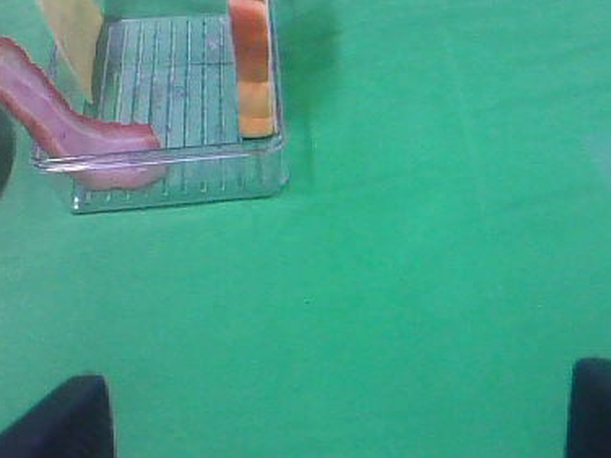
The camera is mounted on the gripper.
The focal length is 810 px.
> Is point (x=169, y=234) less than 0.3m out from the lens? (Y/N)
N
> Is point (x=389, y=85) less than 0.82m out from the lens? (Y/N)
Y
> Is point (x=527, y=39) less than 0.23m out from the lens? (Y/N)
N
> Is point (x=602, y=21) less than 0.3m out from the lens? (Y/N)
N
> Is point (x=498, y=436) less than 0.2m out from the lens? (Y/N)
N
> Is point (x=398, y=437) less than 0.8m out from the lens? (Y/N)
Y
